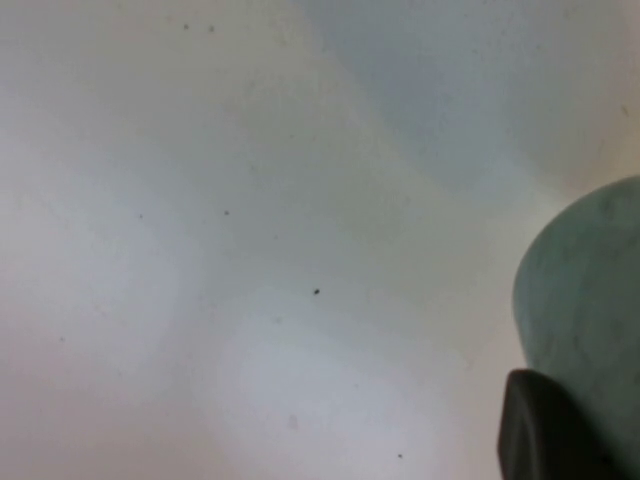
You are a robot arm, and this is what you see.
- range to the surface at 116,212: 7 in
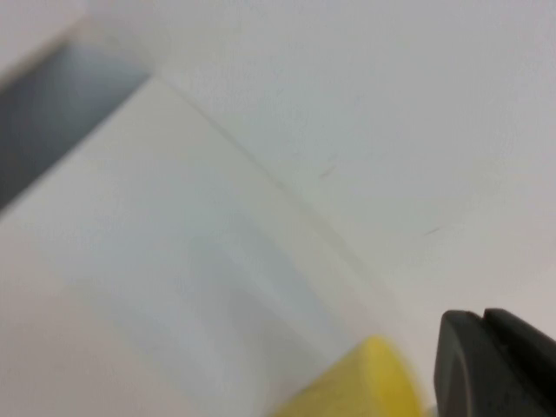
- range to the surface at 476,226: 24 in
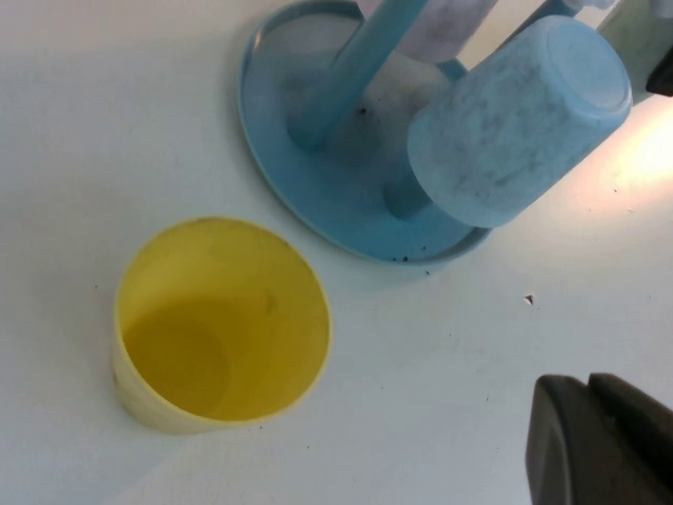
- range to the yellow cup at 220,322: 12 in
